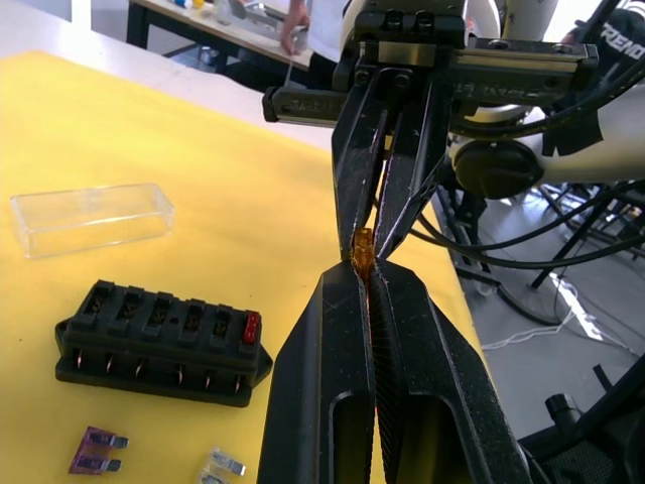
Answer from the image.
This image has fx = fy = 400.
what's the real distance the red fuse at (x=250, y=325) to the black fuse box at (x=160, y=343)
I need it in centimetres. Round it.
4
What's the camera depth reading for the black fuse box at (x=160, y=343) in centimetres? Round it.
19
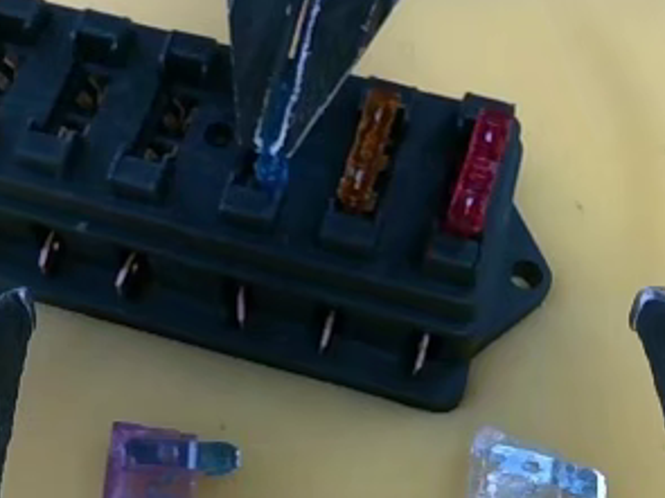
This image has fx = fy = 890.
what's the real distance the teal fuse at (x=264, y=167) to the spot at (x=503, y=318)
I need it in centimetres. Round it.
5
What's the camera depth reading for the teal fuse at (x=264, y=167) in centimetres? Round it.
13
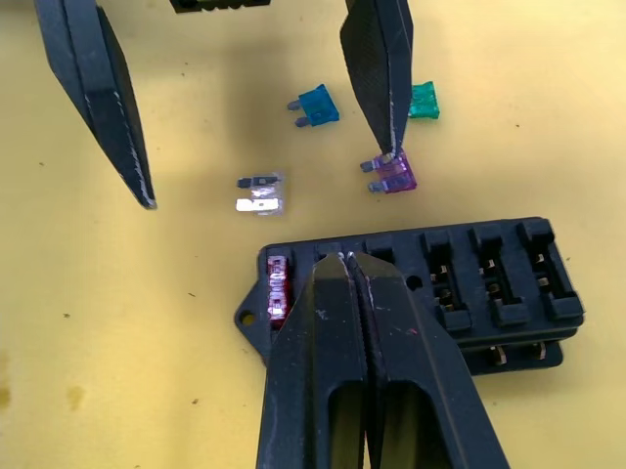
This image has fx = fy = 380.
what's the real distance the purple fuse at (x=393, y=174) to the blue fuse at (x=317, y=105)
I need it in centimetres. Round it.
4
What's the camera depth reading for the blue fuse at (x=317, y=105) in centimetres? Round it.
17
